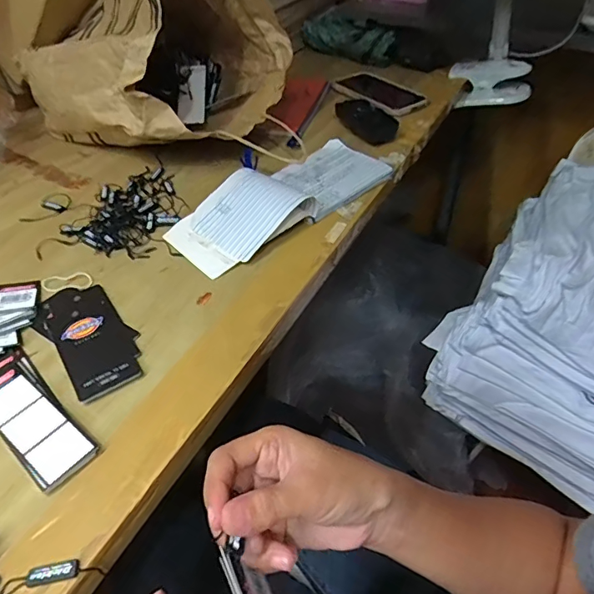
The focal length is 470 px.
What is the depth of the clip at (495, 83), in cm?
81.1
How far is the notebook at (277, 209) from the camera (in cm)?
53.9
